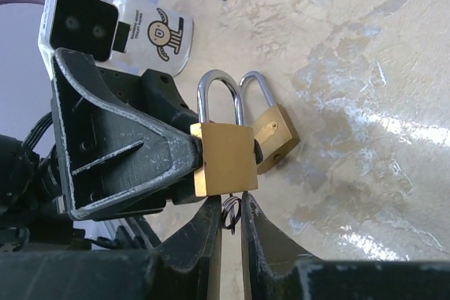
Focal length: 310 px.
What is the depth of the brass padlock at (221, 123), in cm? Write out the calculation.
Physical size ≈ 5.8 cm
Opposite edges: (218, 70), (226, 193)
Apparent size = √((226 − 218)² + (193 − 70)²) = 123 px
Depth = focal length × physical size / apparent size = 310 × 5.8 / 123 = 14.6 cm
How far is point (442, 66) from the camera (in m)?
0.195
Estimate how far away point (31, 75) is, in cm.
61.1
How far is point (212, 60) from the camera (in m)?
0.434
